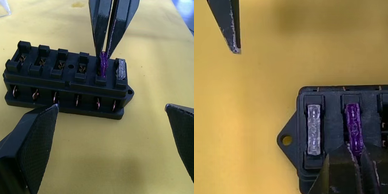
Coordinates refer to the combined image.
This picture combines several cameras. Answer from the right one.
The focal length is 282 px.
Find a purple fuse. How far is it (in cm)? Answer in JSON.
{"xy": [352, 120], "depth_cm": 10.8}
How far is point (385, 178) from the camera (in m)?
0.072
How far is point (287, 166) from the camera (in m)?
0.128
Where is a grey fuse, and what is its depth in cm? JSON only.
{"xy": [315, 130], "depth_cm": 10.6}
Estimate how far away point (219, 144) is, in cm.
12.8
